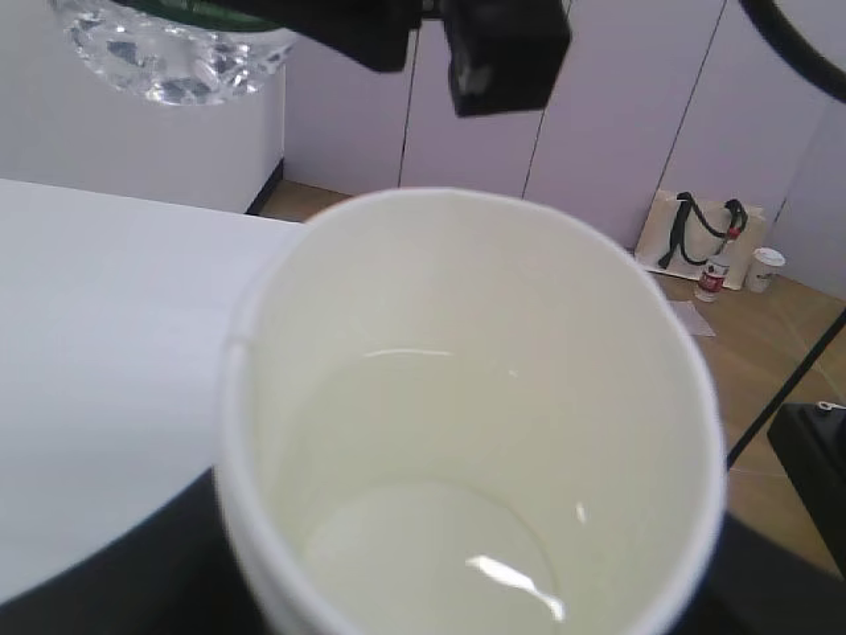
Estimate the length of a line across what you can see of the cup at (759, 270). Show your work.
Physical span ≈ 13.7 cm
Endpoints: (747, 288), (774, 251)
Apparent span = √((774 − 747)² + (288 − 251)²) = 46 px
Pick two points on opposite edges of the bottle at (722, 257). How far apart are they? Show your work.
Physical span ≈ 23.6 cm
Endpoints: (702, 299), (736, 229)
Apparent span = √((736 − 702)² + (299 − 229)²) = 78 px
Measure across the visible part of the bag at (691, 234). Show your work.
Physical span ≈ 33.2 cm
Endpoints: (645, 224), (754, 248)
Apparent span = √((754 − 645)² + (248 − 224)²) = 112 px
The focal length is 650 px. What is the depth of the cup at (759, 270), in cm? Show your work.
Distance = focal length × physical span ÷ apparent span = 650 × 13.7 ÷ 46 = 193.6 cm
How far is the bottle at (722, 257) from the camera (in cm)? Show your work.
Distance = focal length × physical span ÷ apparent span = 650 × 23.6 ÷ 78 = 196.7 cm
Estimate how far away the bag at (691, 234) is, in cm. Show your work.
Distance = focal length × physical span ÷ apparent span = 650 × 33.2 ÷ 112 = 192.7 cm
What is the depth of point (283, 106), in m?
1.948
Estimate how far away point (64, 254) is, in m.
0.410
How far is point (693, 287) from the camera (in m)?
2.031
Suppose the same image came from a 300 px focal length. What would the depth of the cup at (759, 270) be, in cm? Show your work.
Distance = focal length × physical span ÷ apparent span = 300 × 13.7 ÷ 46 = 89.3 cm
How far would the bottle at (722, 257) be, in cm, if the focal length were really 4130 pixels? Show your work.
Distance = focal length × physical span ÷ apparent span = 4130 × 23.6 ÷ 78 = 1249.6 cm
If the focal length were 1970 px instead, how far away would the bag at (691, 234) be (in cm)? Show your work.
Distance = focal length × physical span ÷ apparent span = 1970 × 33.2 ÷ 112 = 584.0 cm
